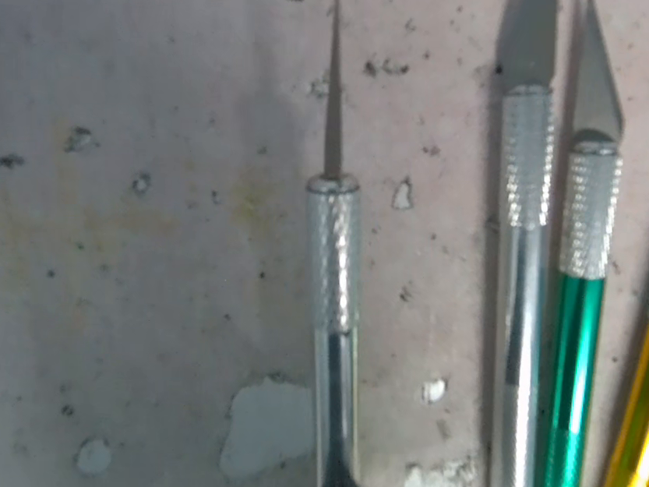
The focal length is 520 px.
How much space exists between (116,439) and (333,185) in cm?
5.6

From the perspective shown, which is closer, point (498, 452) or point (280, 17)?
point (280, 17)

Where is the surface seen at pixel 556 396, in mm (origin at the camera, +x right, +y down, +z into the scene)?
(42, 25, 95)

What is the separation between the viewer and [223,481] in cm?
9.9

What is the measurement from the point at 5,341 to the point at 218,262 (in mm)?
36

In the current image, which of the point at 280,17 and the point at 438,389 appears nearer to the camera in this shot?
the point at 280,17

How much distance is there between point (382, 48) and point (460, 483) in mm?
77

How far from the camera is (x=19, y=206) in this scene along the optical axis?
0.08 meters

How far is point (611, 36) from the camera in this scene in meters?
0.08

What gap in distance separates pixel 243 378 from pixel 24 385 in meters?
0.04

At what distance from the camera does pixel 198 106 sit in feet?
0.26

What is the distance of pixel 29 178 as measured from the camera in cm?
8.1

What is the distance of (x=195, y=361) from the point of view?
0.09 meters

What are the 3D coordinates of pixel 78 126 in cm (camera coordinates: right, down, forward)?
(-3.7, -1.7, 7.9)

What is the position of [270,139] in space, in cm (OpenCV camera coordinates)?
(-0.9, -1.5, 8.2)

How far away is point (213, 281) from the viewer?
0.289 feet

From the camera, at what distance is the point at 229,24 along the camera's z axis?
77 mm

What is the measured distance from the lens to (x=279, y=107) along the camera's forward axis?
3.20 inches

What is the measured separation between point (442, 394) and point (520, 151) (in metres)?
0.04
